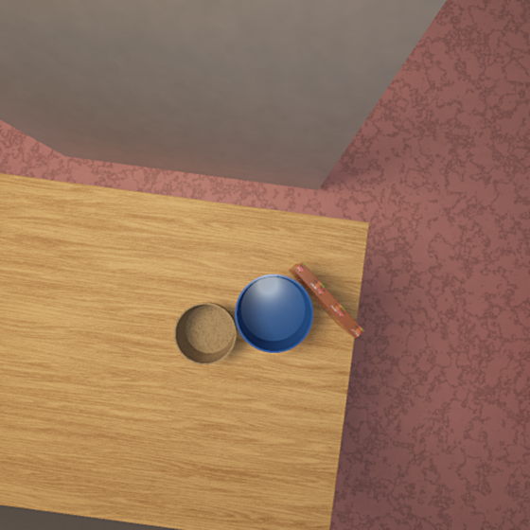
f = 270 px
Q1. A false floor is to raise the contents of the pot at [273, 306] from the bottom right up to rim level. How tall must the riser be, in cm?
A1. 6 centimeters

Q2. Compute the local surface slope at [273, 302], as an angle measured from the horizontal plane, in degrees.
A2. 0°

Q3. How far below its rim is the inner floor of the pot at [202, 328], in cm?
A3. 4 centimeters

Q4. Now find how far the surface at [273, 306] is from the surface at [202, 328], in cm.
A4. 15 centimeters

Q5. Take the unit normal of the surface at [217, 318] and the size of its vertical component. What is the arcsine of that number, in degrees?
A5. 90°

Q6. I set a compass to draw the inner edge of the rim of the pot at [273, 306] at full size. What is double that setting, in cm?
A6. 14 centimeters

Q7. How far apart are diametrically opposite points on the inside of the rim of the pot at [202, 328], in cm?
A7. 11 centimeters

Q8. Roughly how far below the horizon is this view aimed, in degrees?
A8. 89°

